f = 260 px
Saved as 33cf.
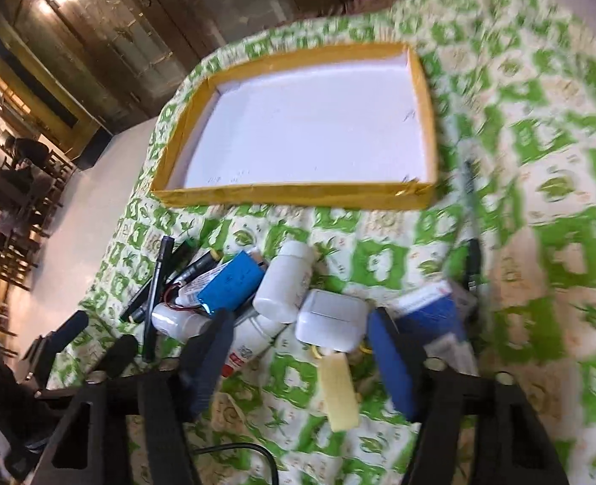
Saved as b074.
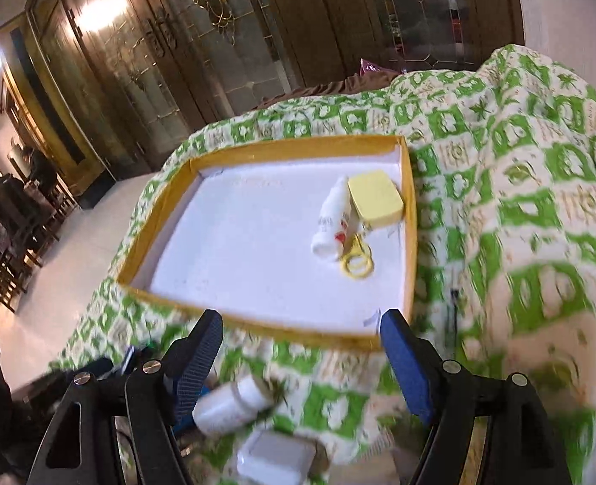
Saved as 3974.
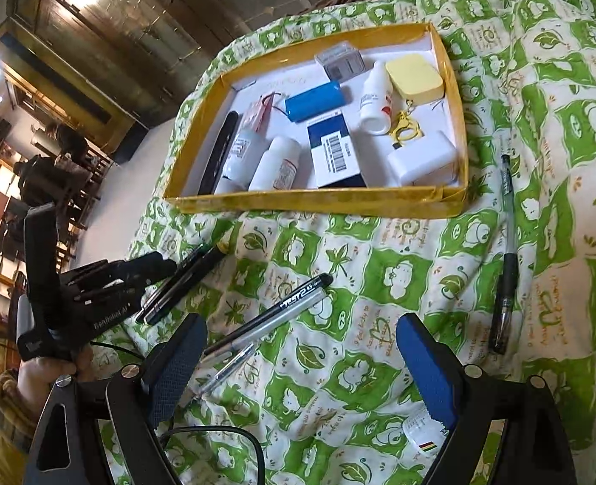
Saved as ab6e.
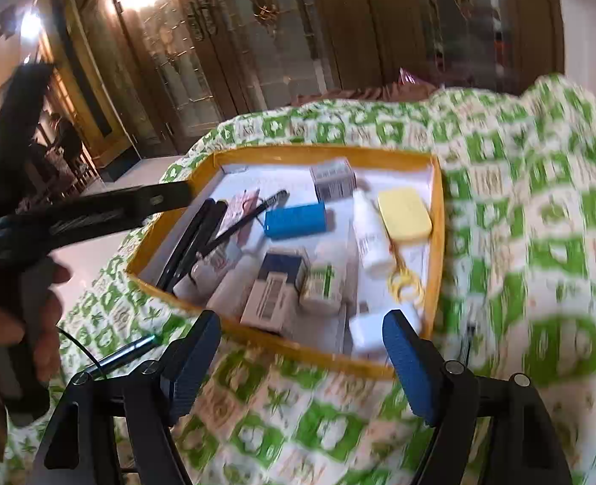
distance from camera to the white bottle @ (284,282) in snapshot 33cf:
185 mm
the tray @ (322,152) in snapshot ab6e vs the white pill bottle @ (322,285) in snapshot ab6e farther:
the tray
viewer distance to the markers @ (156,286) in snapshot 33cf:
248 mm
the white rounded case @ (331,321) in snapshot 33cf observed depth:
172 mm
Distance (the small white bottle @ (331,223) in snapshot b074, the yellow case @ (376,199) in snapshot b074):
55 mm
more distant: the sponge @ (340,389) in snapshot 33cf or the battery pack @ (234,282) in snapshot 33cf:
the battery pack
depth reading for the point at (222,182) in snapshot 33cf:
299 mm
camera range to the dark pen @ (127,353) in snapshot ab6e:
223 mm
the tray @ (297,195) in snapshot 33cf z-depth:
228 mm
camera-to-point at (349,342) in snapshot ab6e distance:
193 mm
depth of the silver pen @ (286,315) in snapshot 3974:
198 mm
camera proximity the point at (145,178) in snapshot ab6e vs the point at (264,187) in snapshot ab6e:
the point at (264,187) in snapshot ab6e
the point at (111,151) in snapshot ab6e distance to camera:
2078 mm
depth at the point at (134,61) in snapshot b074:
1099 mm
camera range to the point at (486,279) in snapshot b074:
129 mm
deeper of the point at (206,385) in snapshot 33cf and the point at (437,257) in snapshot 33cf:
the point at (437,257) in snapshot 33cf
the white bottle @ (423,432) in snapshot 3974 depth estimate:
105 mm
